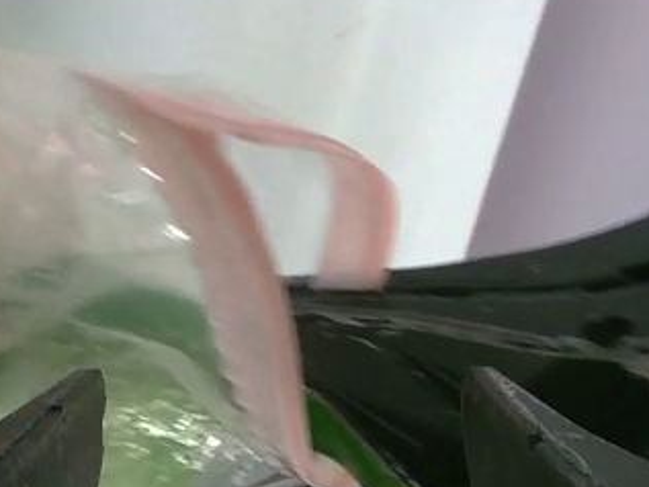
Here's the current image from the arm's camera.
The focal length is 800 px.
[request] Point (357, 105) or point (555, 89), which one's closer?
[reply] point (357, 105)
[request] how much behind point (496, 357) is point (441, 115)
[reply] 480 millimeters
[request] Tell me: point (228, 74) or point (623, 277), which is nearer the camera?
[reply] point (623, 277)
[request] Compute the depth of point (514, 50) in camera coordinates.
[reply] 705 millimeters
